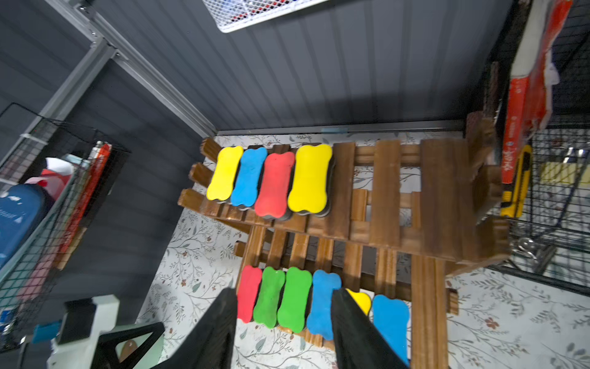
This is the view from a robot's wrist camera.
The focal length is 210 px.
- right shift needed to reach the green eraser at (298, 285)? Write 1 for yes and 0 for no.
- 1
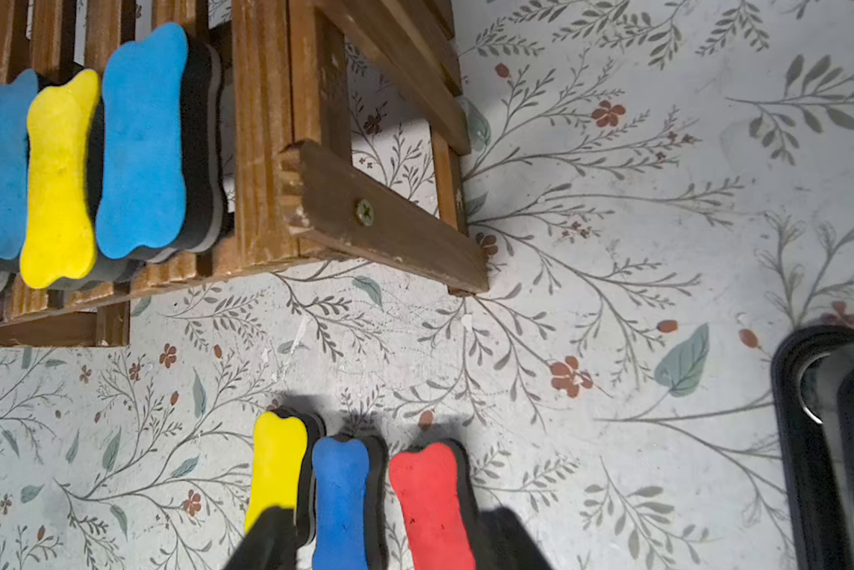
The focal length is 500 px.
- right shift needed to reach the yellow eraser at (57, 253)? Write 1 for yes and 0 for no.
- 0
